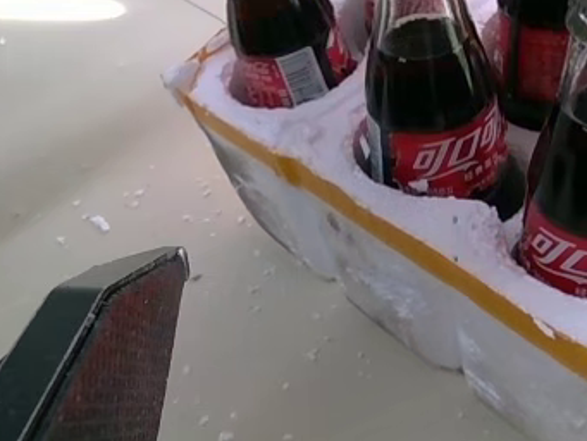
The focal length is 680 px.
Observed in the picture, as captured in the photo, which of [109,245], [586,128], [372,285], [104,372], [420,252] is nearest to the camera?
[104,372]

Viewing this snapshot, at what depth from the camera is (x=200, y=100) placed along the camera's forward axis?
0.30 metres

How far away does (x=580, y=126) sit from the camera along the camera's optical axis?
0.568ft

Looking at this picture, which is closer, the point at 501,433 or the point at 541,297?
the point at 541,297

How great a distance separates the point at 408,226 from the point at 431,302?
3.6 cm

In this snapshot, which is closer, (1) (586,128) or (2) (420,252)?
(1) (586,128)

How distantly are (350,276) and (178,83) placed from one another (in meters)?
0.12

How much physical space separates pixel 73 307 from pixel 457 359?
0.21 meters

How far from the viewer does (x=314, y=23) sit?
0.28 metres

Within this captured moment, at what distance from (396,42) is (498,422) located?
0.489 feet

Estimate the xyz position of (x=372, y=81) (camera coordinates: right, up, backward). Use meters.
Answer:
(0.027, 0.046, -0.229)

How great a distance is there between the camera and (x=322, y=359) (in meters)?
0.30

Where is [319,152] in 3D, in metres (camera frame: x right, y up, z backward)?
(0.010, 0.025, -0.254)

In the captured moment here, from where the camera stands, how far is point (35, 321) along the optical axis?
75 millimetres

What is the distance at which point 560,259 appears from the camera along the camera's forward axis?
0.19 meters

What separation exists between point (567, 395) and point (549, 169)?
2.69 inches

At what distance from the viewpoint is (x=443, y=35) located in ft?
0.70

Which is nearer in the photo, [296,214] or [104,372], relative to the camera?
[104,372]

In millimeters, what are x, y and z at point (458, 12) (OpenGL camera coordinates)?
(53, 66, -215)

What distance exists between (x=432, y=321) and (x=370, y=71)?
94 mm

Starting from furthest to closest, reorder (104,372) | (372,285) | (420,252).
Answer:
(372,285)
(420,252)
(104,372)

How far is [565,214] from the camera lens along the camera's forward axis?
18.5 cm

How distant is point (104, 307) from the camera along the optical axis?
75 mm
